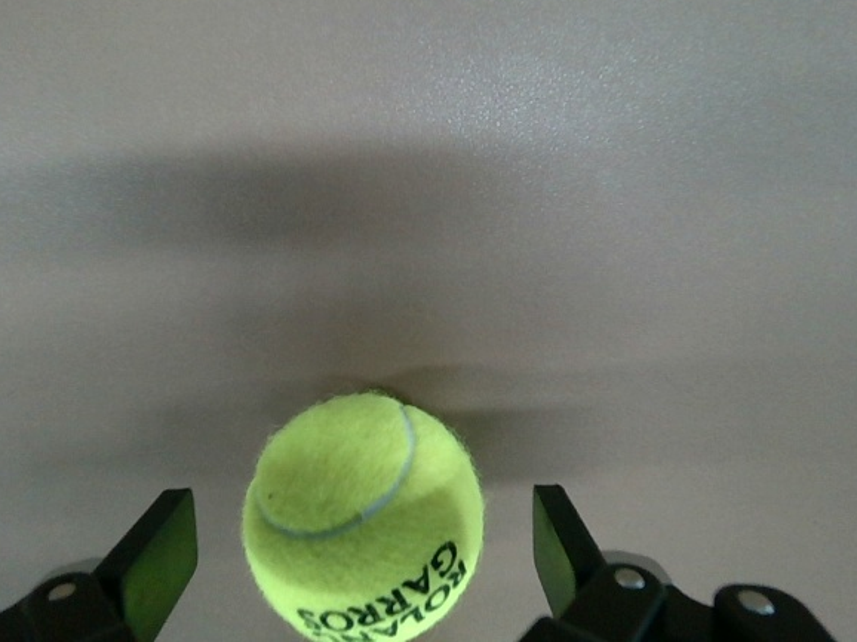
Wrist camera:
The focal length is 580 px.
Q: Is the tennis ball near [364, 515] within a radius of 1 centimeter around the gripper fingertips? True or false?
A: false
